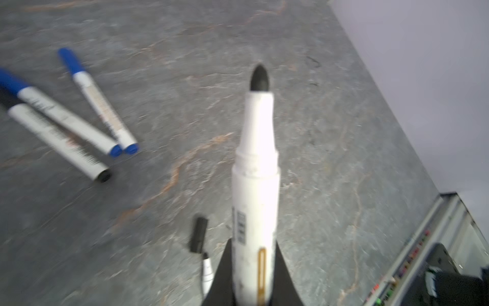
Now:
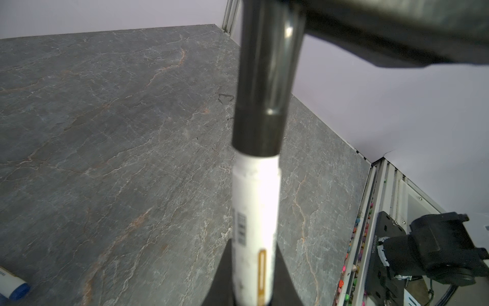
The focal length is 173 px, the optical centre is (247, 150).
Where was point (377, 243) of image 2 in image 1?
[426, 270]
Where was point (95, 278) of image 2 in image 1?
[181, 167]
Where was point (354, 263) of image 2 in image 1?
[394, 276]
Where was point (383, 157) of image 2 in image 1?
[456, 193]
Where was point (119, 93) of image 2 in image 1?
[223, 20]
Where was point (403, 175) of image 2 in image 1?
[473, 221]
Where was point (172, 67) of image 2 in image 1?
[270, 12]
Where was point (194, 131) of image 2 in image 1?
[279, 82]
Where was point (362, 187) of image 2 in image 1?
[424, 210]
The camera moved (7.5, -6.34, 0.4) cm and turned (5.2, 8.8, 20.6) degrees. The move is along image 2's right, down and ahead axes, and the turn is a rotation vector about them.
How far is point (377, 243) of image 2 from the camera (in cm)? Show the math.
In image 1: (426, 270)
Lens distortion: small, but non-square pixels can throw off triangulation
Depth ≈ 35.9 cm
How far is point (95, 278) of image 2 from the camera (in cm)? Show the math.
In image 1: (181, 167)
Lens distortion: small, but non-square pixels can throw off triangulation
Depth ≈ 19.6 cm
